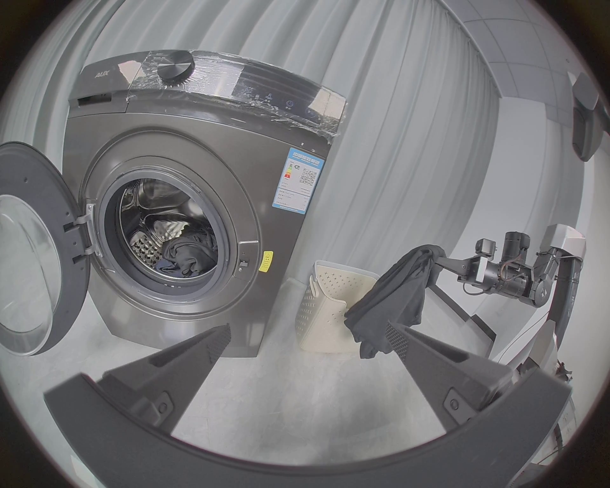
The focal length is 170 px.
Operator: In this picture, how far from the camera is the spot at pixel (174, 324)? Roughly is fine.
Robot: 15 in
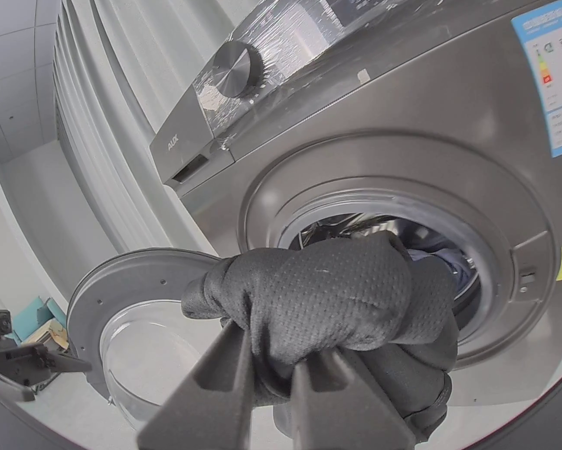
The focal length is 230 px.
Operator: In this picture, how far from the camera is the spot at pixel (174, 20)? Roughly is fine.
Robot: 25 in
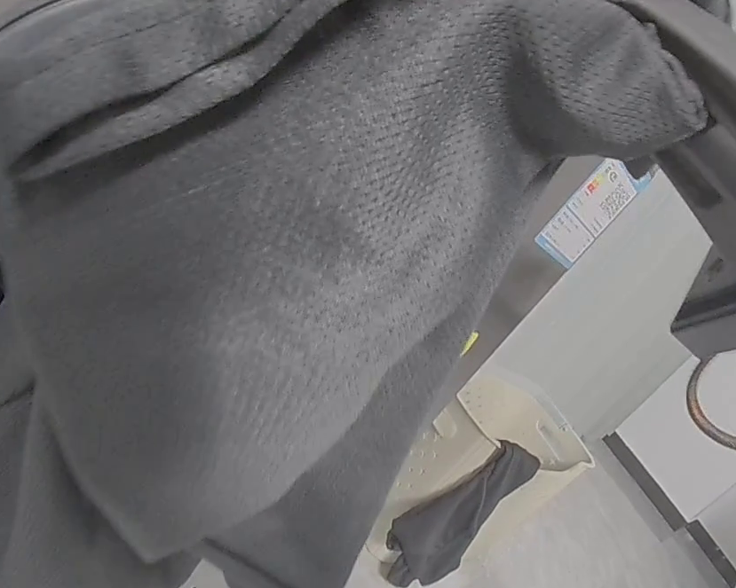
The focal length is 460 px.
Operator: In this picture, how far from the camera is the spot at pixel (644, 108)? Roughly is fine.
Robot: 3 in
